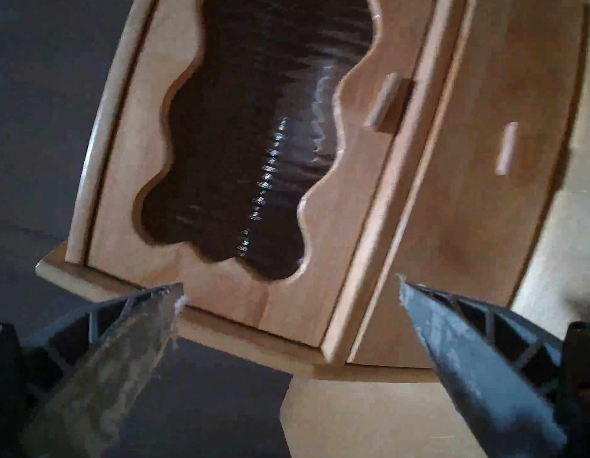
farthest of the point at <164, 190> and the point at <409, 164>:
the point at <164, 190>
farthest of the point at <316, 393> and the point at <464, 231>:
the point at <316, 393>
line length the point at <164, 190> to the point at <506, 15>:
0.286 m
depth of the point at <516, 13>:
0.185 m
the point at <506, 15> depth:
0.184 m
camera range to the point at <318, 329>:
0.229 m
